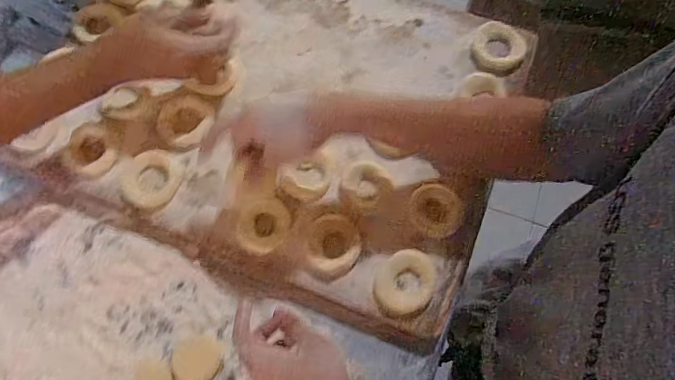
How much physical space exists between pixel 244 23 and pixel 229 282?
347 mm

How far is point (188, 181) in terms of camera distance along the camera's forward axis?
0.571 m

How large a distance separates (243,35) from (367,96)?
0.619ft

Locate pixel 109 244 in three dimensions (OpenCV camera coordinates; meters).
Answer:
(-0.281, 0.066, 0.575)

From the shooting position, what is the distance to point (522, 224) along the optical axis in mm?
668

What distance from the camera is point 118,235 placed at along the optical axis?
571 mm

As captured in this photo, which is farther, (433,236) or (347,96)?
(347,96)

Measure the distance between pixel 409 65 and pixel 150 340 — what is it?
46.9cm

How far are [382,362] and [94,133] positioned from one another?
453 mm

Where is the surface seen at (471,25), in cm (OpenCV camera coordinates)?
(18.3, -22.4, 63.9)

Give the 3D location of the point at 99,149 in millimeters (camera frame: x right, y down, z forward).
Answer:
(-303, -52, 594)

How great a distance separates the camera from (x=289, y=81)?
1.998 ft

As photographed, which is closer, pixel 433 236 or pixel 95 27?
pixel 433 236

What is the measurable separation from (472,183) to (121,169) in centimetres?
42.6

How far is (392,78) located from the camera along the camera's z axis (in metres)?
0.619

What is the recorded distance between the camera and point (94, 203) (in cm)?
59.0

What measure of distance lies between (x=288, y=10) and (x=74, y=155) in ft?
1.128

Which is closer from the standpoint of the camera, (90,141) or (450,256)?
(450,256)

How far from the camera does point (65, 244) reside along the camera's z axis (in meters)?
0.577

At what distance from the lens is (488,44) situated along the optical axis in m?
0.634

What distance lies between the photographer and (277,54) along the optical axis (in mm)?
629
